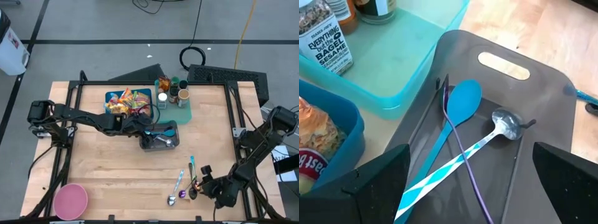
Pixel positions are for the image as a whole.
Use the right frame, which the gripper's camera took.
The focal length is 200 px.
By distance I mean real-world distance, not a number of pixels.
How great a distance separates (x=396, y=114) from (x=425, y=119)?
0.127 feet

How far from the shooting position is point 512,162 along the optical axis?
23.1 centimetres

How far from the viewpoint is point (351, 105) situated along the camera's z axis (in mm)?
160

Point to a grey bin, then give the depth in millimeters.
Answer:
[538, 93], 212 millimeters

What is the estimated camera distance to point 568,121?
0.574 ft

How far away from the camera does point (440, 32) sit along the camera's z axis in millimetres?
303

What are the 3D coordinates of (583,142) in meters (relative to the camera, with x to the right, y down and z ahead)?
(0.175, 0.040, 0.257)

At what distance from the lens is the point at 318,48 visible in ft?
0.63

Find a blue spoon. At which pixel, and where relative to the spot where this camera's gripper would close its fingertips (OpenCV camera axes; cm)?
(459, 102), offset (0.1, -3.2, 13.1)

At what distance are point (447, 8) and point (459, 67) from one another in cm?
14.7

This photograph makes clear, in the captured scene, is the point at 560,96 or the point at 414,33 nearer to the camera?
the point at 560,96

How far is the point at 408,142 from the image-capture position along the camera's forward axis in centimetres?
22.0

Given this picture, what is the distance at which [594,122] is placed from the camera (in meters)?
0.27

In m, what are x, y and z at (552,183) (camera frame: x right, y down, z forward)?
(0.046, 0.031, 0.087)

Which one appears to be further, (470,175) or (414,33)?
(414,33)

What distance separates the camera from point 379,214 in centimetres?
7.3

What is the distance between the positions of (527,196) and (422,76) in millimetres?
170

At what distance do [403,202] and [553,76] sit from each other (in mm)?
177

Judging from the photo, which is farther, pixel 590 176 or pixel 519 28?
pixel 519 28
